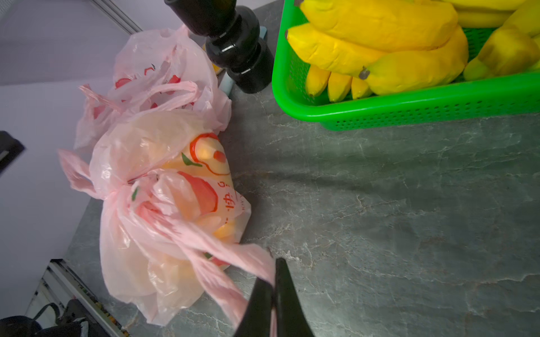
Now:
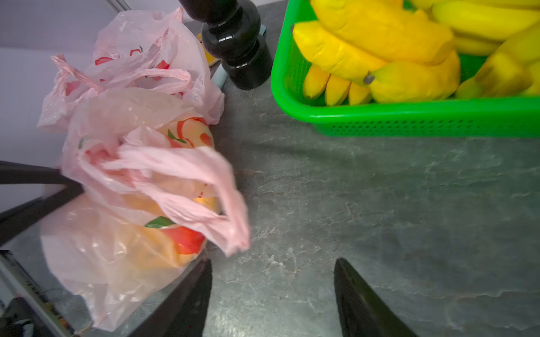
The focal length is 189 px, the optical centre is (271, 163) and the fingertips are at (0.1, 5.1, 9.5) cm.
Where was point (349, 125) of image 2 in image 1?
[353, 118]
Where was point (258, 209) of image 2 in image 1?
[272, 207]
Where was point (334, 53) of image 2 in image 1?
[329, 51]
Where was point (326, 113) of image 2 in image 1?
[327, 112]
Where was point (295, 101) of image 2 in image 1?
[296, 102]
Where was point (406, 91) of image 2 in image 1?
[404, 81]
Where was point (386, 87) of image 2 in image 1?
[382, 80]
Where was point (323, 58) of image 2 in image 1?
[319, 58]
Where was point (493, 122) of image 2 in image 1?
[505, 100]
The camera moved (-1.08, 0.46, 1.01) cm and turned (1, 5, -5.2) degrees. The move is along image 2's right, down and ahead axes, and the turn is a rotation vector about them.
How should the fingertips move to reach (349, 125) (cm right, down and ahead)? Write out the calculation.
Match in image 1: (353, 118)
Lens distortion: small
Corrected for the turn = (353, 118) rotated by (-1, -5, 5.2) degrees = (337, 130)
Parallax in x = 337 - 349 = -12 px
Pixels from centre = 337 - 271 = 66 px
Depth = (focal length * move right - pixels from centre * move ahead) / parallax = (189 * (-1.08) - 66 * 1.01) / (-12) = (-204.12 - 66.66) / (-12) = -270.78 / (-12) = 22.6 cm
Right of the camera ≈ 9.3 cm
Down from the camera ≈ -4.3 cm
From the fingertips = (right, down, depth) - fingertips = (9.3, -4.3, 22.6) - (0.1, 5.1, 9.5) = (9.2, -9.4, 13.1) cm
Between the fingers? no
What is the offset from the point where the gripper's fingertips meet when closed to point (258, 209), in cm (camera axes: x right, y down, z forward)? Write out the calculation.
Match in image 1: (272, 207)
Lens distortion: small
Corrected for the turn = (272, 207) rotated by (-1, -5, 5.2) degrees = (251, 210)
Parallax in x = 251 - 258 = -7 px, too small to triangulate
Depth by eye ≈ 27.3 cm
Right of the camera ≈ -1.9 cm
Down from the camera ≈ 6.1 cm
From the fingertips = (right, down, depth) - fingertips = (-1.9, 6.1, 27.3) - (0.1, 5.1, 9.5) = (-2.0, 1.0, 17.8) cm
Between the fingers? no
